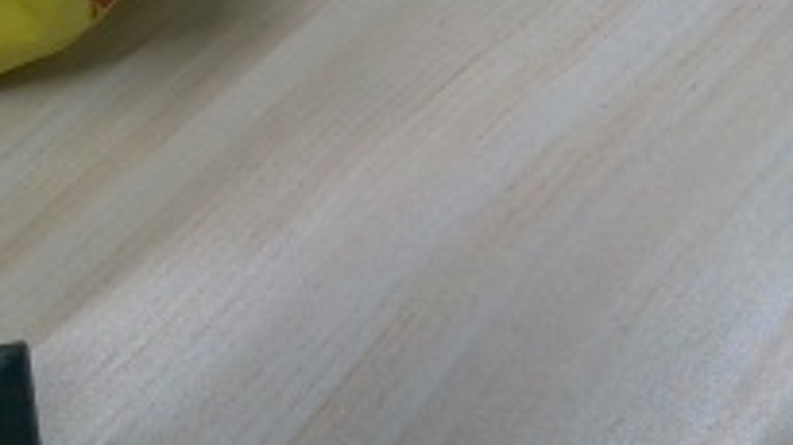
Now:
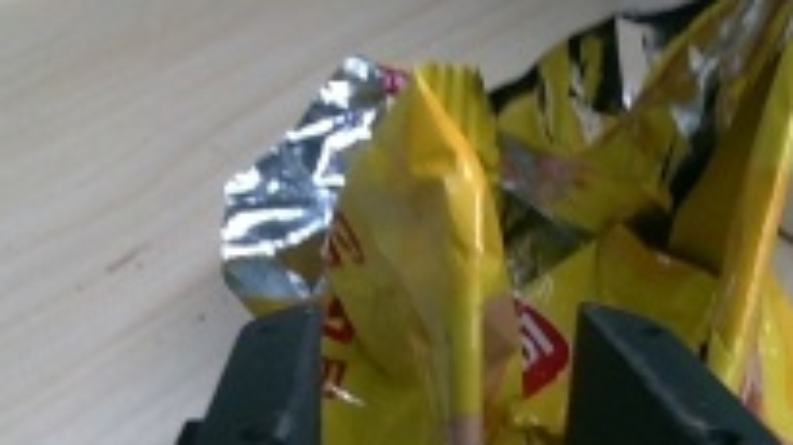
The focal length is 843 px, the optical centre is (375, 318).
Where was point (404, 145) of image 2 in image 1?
out of view
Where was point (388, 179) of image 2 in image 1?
out of view
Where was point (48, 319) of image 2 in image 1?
out of view
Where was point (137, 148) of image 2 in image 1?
out of view
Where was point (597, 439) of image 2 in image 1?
on the gripper
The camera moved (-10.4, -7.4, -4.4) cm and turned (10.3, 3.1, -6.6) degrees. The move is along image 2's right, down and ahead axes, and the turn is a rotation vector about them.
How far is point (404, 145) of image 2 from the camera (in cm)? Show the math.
In image 1: out of view, so can't triangulate
Estimated depth: about 8.6 cm
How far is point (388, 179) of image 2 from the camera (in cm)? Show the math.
In image 1: out of view, so can't triangulate
Estimated depth: about 9.0 cm
